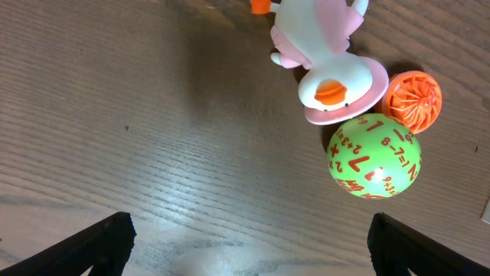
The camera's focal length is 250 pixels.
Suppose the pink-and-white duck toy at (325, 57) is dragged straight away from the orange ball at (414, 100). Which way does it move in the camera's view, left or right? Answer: left
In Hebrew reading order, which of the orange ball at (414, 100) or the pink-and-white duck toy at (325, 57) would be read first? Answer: the orange ball
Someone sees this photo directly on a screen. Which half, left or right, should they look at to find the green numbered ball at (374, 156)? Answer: right
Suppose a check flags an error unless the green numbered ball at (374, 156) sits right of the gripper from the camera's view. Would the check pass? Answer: yes
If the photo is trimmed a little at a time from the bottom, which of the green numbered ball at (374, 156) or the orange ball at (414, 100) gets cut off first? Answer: the green numbered ball
